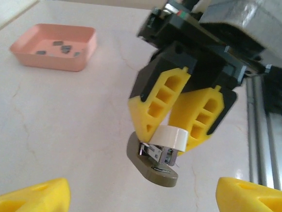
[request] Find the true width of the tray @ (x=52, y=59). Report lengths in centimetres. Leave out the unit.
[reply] 19.4
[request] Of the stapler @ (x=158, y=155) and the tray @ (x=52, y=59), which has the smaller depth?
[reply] stapler
